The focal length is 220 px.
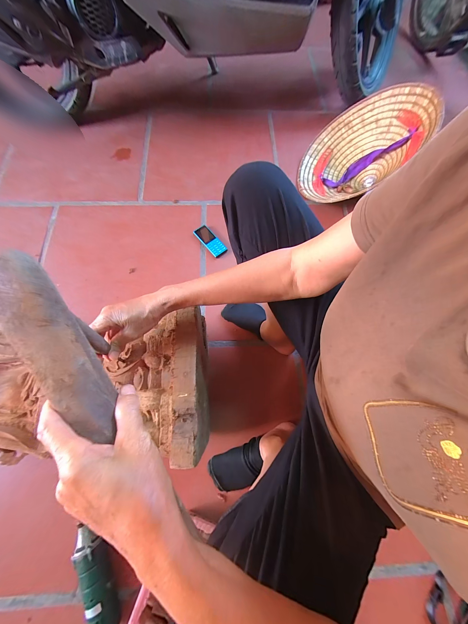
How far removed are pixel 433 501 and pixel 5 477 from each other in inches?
31.63

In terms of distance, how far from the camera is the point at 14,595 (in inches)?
17.78

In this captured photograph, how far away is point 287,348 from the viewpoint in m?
0.59

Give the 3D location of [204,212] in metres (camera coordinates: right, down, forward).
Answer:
(-0.107, -0.356, 0.793)

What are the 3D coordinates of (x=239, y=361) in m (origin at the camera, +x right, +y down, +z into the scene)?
(0.016, 0.142, 0.629)

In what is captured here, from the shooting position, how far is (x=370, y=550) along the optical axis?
0.29 metres

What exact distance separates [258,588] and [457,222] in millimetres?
329

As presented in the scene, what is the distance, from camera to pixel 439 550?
0.15 m

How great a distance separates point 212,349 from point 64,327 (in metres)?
0.44

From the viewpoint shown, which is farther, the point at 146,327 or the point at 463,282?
the point at 146,327

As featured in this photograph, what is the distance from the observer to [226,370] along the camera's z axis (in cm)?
62.3

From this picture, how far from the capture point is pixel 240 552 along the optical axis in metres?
0.24

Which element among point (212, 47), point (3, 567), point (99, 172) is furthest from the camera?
point (99, 172)

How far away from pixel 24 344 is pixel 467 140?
0.36 m

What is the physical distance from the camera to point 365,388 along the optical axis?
0.782 ft

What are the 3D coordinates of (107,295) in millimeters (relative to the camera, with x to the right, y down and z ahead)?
(-397, -52, 693)

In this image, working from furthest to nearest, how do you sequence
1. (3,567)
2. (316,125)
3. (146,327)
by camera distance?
(316,125) > (3,567) > (146,327)

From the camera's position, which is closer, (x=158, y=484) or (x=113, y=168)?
(x=158, y=484)

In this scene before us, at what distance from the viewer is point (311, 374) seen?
410 millimetres

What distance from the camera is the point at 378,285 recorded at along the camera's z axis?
23.3cm

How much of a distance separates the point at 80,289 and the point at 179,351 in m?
0.49

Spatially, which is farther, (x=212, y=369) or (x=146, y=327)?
(x=212, y=369)

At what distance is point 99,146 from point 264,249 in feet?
2.99
